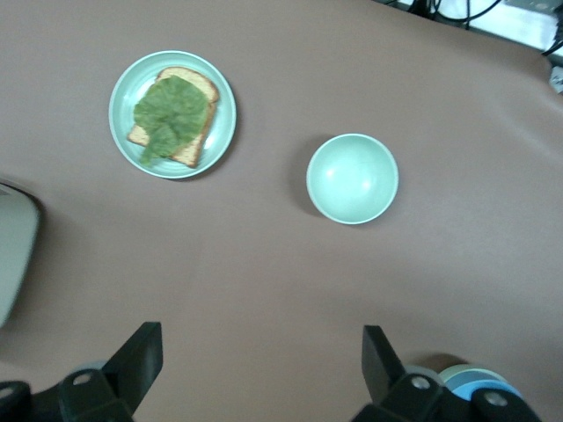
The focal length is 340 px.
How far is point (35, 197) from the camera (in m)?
0.568
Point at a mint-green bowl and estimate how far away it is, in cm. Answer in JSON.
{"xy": [353, 171], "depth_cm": 55.2}
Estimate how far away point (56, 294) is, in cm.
57.6
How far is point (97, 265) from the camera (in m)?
0.573
